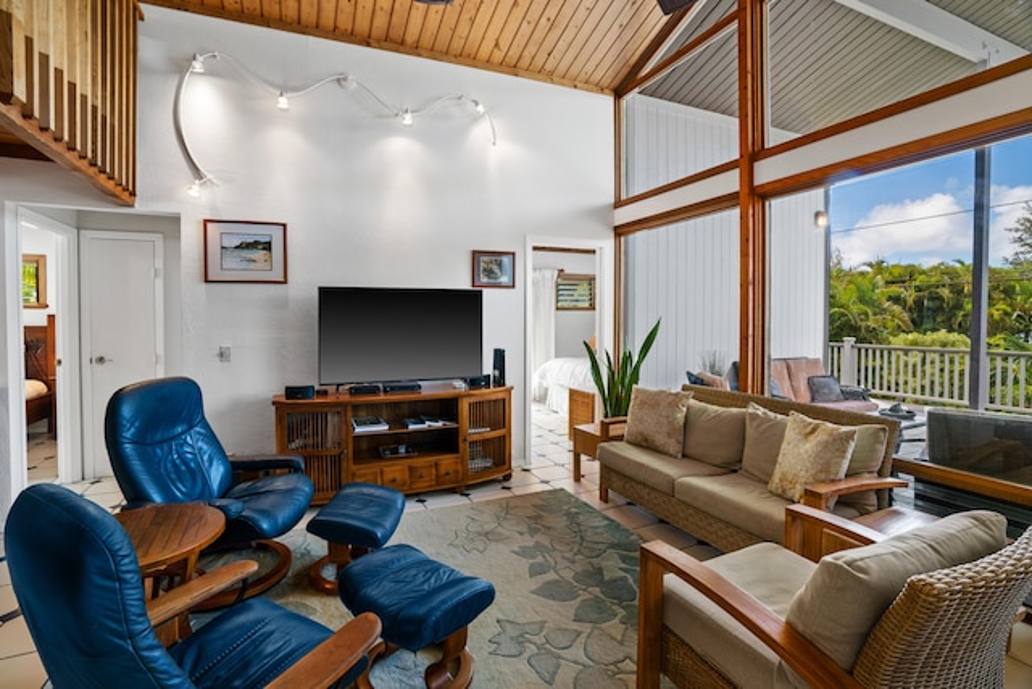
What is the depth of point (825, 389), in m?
3.871
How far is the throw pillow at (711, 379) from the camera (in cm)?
477.0
